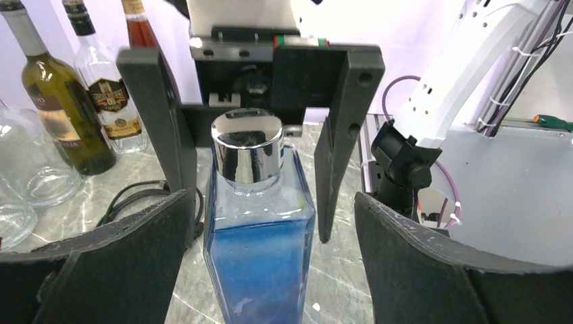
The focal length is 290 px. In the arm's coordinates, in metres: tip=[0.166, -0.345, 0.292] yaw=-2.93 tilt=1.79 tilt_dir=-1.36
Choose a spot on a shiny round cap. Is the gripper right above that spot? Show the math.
Shiny round cap: at (247, 128)
Where the gripper would land: (273, 198)
Offset right in the picture: about -0.012 m
Offset up in the picture: about 0.013 m
Picture right, in the arm's axes = (cos(yaw), sin(yaw)) = (cos(-2.93), sin(-2.93)) = (-0.978, -0.210)
Picture up, in the arm's axes = (-sin(yaw), cos(yaw)) = (0.210, -0.978)
Move = offset right * picture right + offset up * picture up = -0.012 * (-0.978, -0.210) + 0.013 * (0.210, -0.978) = (0.014, -0.010) m
Target = tip + move = (0.166, -0.345) + (0.014, -0.010) = (0.180, -0.355) m
Distance to move = sqrt(0.014^2 + (-0.010)^2) = 0.017 m
Lined up (within 0.02 m)? 0.017 < 0.02, so yes
